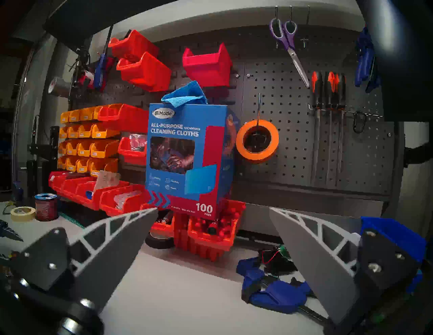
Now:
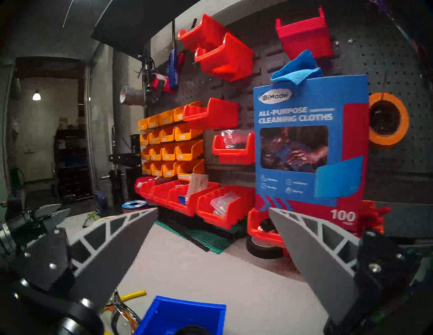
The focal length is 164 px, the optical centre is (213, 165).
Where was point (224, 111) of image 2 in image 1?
[137, 117]
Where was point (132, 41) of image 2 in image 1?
[74, 35]
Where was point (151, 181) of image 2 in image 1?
[64, 175]
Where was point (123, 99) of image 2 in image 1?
[51, 90]
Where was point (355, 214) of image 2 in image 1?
[212, 207]
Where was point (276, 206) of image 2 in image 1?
[159, 199]
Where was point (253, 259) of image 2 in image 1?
[148, 249]
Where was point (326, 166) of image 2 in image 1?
[191, 170]
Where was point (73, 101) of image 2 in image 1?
[11, 80]
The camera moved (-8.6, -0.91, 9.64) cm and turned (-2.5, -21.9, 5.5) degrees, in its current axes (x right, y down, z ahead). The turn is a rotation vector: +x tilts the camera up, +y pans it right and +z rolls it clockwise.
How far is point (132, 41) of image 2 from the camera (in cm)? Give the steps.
Same point in image 1: (74, 35)
Lens distortion: too large to triangulate
Depth by eye ≈ 76.8 cm
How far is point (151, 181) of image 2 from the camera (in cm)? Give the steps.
Same point in image 1: (64, 175)
Lens distortion: too large to triangulate
Depth by eye ≈ 70.0 cm
